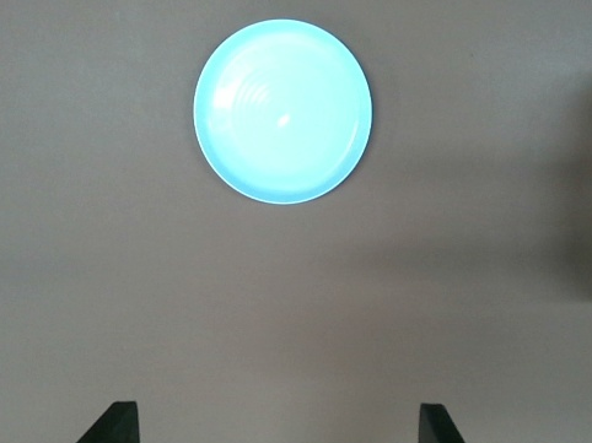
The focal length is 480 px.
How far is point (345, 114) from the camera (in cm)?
50.3
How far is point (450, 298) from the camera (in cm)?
56.3
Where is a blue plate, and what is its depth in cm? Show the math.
Location: (283, 112)
Edges: (283, 20), (283, 204)
Size in pixels = 204 - 20 = 184 px
Physical size ≈ 18.7 cm
Depth = focal length · physical size / size in pixels = 480 · 18.7 / 184 = 48.8 cm
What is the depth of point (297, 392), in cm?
60.1
